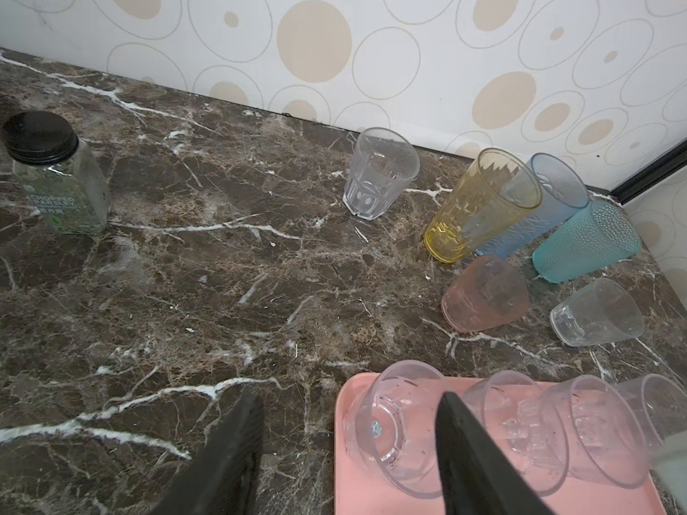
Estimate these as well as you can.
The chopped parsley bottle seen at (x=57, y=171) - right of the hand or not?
nope

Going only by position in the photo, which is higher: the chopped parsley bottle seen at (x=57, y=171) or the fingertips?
the chopped parsley bottle seen at (x=57, y=171)

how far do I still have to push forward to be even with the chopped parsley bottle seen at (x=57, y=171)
18.4 centimetres

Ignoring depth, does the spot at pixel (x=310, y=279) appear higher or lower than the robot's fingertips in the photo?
higher

